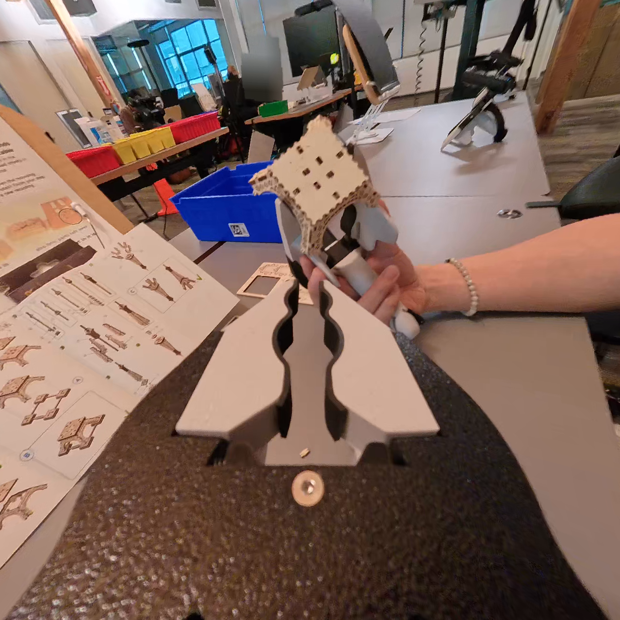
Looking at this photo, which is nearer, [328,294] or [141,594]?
[141,594]

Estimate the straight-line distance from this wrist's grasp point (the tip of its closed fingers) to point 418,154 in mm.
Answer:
860

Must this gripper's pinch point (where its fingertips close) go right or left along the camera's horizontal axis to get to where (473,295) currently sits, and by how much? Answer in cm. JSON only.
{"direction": "right", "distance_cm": 17.4}

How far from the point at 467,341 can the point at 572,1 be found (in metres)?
4.288

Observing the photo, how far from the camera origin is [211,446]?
61mm

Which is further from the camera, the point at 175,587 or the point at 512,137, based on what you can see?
the point at 512,137

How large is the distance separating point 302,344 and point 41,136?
0.430 metres

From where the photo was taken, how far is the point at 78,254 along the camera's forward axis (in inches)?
12.30

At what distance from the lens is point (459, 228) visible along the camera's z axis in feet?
1.455

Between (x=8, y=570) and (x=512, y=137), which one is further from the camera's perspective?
(x=512, y=137)

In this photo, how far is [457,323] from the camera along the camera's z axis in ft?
0.978

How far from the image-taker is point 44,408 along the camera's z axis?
0.249 metres

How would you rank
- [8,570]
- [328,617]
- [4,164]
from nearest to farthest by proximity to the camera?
[328,617]
[8,570]
[4,164]

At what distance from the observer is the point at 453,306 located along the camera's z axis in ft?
0.943

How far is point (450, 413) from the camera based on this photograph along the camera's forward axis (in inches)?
2.69

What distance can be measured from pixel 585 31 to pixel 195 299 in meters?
4.033

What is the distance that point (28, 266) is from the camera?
0.296 metres

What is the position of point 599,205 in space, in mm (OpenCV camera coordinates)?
(858, -310, 771)

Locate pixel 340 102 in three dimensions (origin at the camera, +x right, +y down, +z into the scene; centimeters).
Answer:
(43.0, -289.0, 362.9)

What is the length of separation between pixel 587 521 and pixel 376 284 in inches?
8.12

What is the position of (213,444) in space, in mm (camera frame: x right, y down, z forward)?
(-23, 32, 61)

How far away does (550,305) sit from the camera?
0.880 ft

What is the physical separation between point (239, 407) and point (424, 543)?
4.8 cm

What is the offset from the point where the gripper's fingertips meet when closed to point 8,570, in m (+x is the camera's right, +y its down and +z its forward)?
(-0.238, 0.219, 0.052)

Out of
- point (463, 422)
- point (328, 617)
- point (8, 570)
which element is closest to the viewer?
point (328, 617)

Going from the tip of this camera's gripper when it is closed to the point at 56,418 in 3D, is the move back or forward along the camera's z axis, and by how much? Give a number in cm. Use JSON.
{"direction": "forward", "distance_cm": 9.7}
